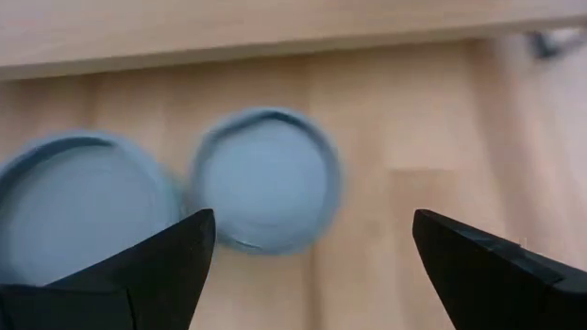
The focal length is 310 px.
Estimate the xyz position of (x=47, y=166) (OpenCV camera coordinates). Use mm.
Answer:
(-108, 1, 133)

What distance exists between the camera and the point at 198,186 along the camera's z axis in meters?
0.135

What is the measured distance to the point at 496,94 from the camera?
210mm

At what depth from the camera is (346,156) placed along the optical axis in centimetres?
19.3

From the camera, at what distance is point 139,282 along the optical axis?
61mm

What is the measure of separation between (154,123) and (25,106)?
0.083 m

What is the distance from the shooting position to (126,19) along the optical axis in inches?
6.21

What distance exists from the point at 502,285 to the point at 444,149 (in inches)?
5.66

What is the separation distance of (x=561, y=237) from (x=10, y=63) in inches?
12.70

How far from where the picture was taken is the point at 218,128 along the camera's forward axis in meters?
0.136

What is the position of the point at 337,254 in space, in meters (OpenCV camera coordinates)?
(0.026, 0.053, 0.180)

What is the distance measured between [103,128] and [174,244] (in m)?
0.148

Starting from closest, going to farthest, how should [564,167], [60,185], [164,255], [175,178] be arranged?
[164,255] → [60,185] → [175,178] → [564,167]

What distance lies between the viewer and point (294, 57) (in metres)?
0.205

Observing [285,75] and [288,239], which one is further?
[285,75]

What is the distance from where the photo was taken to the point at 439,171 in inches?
7.68

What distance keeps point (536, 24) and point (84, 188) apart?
24.7 centimetres

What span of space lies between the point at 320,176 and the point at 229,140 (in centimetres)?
4.5

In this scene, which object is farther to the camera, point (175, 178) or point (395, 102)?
point (395, 102)

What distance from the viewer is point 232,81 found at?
19.9cm

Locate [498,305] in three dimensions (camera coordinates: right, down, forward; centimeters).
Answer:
(4.7, 3.2, 7.0)

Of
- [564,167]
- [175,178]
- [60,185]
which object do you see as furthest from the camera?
[564,167]

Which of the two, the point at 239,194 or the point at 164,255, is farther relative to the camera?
the point at 239,194
